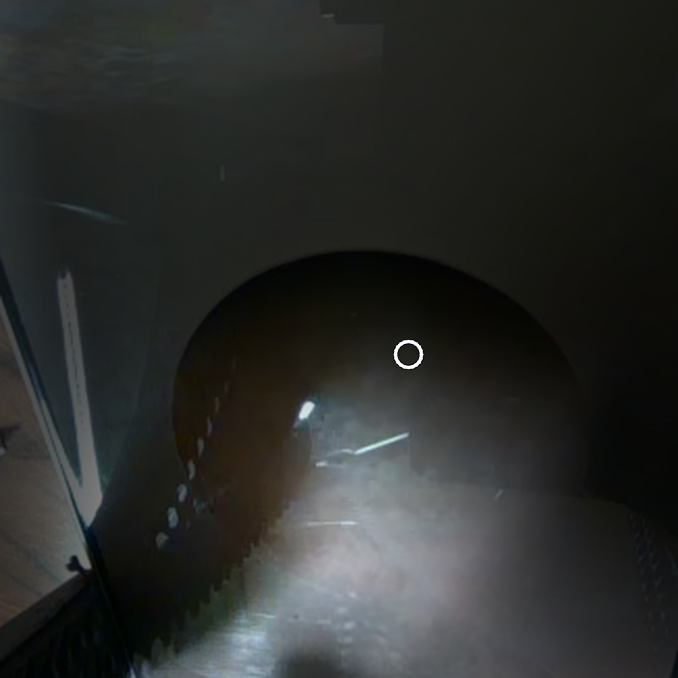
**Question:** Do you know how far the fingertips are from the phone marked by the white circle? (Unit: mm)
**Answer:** About 41 millimeters

